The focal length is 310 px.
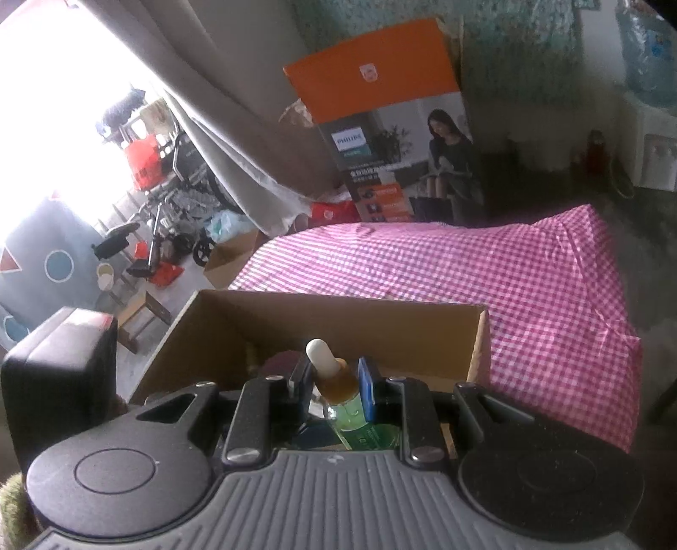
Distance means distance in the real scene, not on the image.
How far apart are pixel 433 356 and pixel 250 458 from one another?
211mm

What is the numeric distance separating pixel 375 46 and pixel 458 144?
33.8 cm

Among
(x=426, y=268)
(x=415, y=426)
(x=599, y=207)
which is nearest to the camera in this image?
(x=415, y=426)

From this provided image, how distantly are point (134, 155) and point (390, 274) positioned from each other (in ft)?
5.722

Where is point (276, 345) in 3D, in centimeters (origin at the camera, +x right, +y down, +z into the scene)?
(-6.9, 6.6, 35.9)

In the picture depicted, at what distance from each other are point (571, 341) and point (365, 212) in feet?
2.864

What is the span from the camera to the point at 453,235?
36.8cm

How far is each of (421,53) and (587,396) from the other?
742mm

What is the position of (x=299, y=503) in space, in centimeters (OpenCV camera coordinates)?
(-0.6, 3.7, 4.5)

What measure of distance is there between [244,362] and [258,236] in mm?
1068

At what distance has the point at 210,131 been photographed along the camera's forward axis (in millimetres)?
1058

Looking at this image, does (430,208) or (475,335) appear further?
(430,208)

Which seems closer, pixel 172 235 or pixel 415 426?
pixel 415 426

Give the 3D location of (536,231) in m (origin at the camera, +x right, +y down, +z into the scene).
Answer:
(0.234, -0.066, 0.312)

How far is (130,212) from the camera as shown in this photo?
1.810 meters

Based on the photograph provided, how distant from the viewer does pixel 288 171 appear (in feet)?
3.837

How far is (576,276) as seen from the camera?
0.843 feet

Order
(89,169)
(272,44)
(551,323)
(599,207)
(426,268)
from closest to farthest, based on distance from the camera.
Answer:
(551,323), (426,268), (599,207), (272,44), (89,169)

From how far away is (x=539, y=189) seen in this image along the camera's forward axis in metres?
1.025

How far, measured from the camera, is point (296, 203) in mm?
1278

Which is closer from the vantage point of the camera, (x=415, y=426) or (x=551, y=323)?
(x=415, y=426)

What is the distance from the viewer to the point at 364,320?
244 millimetres

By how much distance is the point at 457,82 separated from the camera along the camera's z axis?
60.4 cm
